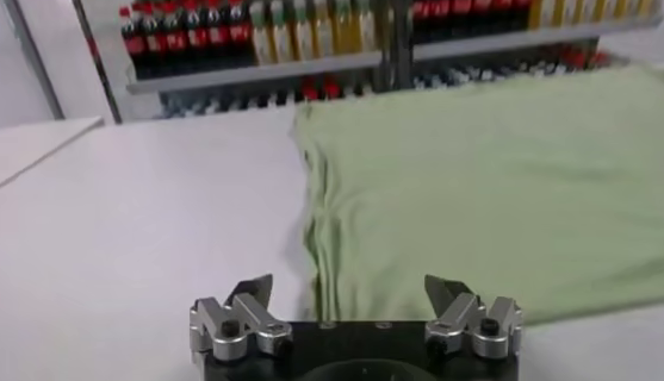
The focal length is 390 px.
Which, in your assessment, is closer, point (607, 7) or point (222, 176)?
point (222, 176)

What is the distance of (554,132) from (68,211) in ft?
1.669

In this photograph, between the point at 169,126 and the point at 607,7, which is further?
the point at 607,7

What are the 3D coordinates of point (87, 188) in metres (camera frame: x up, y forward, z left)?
(0.002, 0.416, 0.264)

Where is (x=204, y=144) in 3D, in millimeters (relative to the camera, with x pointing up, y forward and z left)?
(59, 503, 164)

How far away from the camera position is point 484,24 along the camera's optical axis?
4.500 feet

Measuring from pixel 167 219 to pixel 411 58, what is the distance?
3.695 feet

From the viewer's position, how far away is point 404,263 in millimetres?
277

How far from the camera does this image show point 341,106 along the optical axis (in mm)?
570

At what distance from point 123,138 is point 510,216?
51.5 centimetres

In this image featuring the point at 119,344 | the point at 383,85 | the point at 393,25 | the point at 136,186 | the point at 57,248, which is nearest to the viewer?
the point at 119,344

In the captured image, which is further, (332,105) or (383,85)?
(383,85)

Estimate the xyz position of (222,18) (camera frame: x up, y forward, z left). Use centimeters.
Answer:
(57.1, 129.2, 36.5)

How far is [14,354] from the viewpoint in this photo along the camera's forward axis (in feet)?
0.732

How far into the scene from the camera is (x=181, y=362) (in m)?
0.210

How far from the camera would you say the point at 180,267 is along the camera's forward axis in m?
0.284

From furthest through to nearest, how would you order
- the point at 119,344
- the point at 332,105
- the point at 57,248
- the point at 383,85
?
the point at 383,85 → the point at 332,105 → the point at 57,248 → the point at 119,344

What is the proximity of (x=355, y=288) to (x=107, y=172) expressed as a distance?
35.2 cm

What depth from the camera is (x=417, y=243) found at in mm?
283

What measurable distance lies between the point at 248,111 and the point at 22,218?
0.331 metres

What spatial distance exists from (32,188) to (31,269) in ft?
0.589

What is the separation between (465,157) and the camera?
15.70 inches

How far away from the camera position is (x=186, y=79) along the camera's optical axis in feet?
4.337
